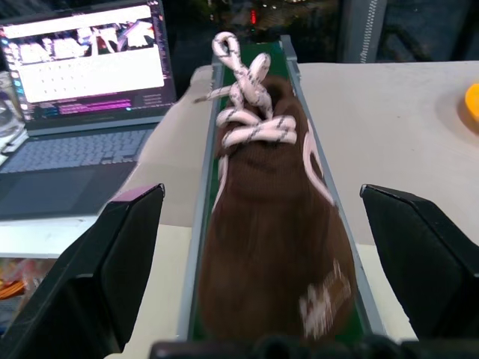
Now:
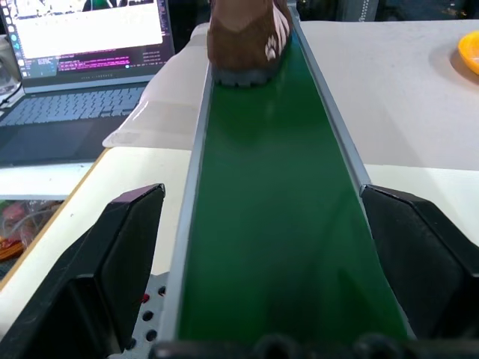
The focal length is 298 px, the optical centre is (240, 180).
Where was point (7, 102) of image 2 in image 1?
[11, 145]
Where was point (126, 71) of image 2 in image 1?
[127, 113]
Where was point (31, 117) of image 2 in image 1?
[33, 164]
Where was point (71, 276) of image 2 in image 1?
on the gripper
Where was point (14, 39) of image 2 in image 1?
[18, 84]
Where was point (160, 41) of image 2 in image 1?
[161, 84]
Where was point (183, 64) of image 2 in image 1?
[183, 116]
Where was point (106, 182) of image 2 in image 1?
hidden
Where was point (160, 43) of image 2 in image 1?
[161, 86]
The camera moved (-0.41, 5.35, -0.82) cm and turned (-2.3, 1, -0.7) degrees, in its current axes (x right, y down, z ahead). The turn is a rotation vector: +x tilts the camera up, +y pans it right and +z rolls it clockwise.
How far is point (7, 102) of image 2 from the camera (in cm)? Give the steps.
Match in image 1: (11, 145)
Lens distortion: too large to triangulate
Depth ≈ 54.3 cm
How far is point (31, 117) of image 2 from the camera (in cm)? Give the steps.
Match in image 1: (33, 164)
Lens distortion: small
Corrected for the turn = (33, 164) rotated by (2.3, -1, 0.7) degrees = (25, 149)
Shift in y = 149 - 117 = 32 px
Pixels from centre = 149 - 180 = -31 px
Depth = (focal length · move down - pixels from centre · move ahead) / shift = (298 · 5.35 - (-31) · (-0.82)) / 32 = (1594.3 - 25.42) / 32 = 1568.88 / 32 = 49.0 cm
